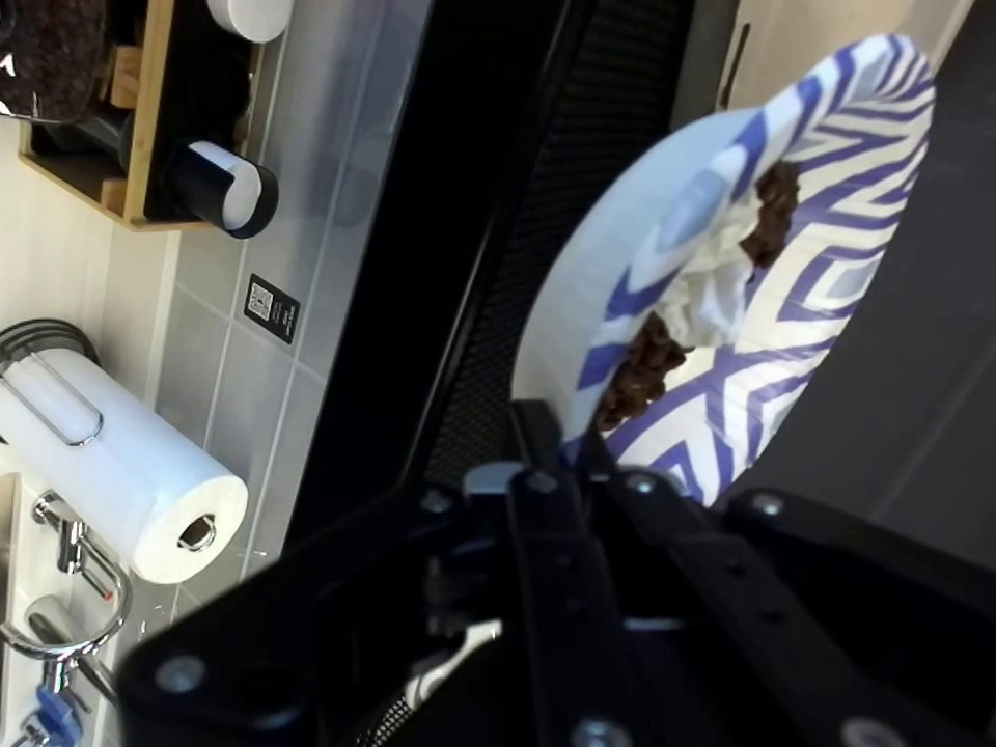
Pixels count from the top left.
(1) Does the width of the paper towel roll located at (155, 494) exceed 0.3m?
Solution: Nope.
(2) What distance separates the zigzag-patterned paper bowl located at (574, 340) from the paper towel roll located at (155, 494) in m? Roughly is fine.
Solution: Approx. 0.66m.
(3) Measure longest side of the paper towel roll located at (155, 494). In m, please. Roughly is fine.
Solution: Approx. 0.32m.
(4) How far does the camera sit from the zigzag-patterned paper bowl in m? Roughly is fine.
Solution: Approx. 0.15m.
